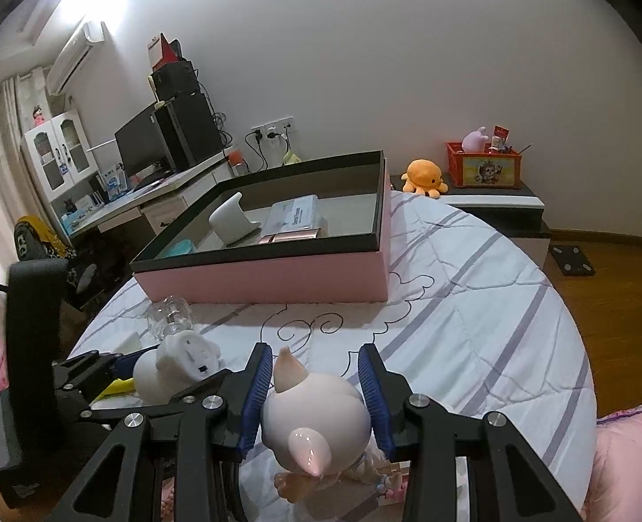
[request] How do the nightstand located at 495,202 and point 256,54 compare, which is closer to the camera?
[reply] the nightstand located at 495,202
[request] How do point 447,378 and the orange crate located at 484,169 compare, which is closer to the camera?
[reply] point 447,378
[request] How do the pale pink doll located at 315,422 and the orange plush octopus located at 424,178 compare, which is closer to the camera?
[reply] the pale pink doll
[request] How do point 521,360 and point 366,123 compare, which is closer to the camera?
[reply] point 521,360
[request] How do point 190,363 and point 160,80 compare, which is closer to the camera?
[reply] point 190,363
